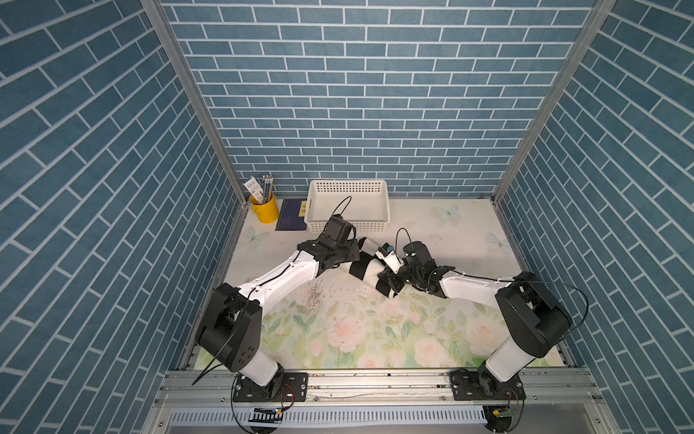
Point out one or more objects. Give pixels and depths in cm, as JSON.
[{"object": "pens in cup", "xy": [268, 180], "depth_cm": 104.7}, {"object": "yellow pen cup", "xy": [267, 212], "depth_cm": 107.9}, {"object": "aluminium front rail", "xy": [176, 389], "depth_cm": 76.1}, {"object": "dark blue notebook", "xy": [288, 218], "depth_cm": 113.8}, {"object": "white paper tag in cup", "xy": [252, 185], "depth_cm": 105.4}]
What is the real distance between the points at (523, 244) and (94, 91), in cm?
138.3
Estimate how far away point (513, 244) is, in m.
1.14
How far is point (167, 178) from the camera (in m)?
0.77
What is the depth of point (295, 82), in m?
0.87
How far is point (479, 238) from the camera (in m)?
1.10
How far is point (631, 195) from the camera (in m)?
0.65
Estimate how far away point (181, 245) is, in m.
0.83
